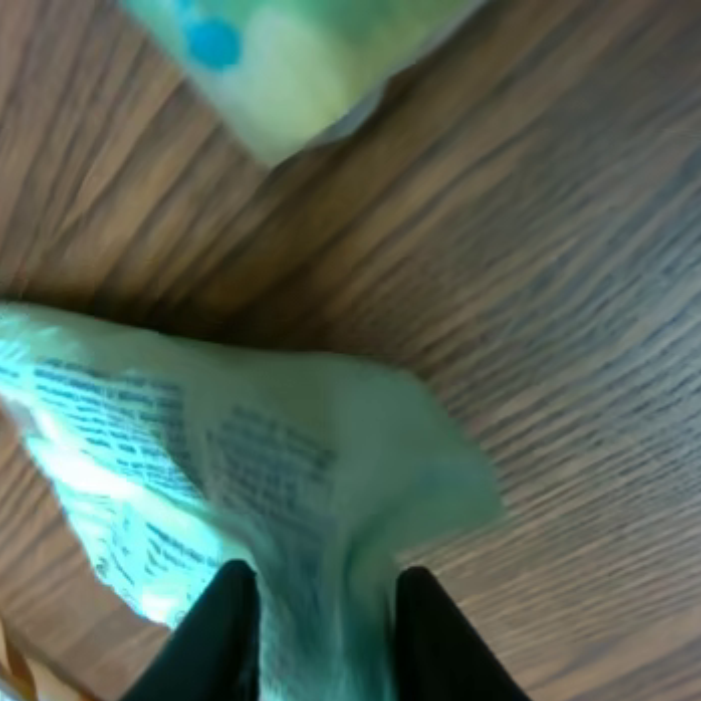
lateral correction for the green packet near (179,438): Left
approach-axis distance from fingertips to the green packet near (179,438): 0.03m
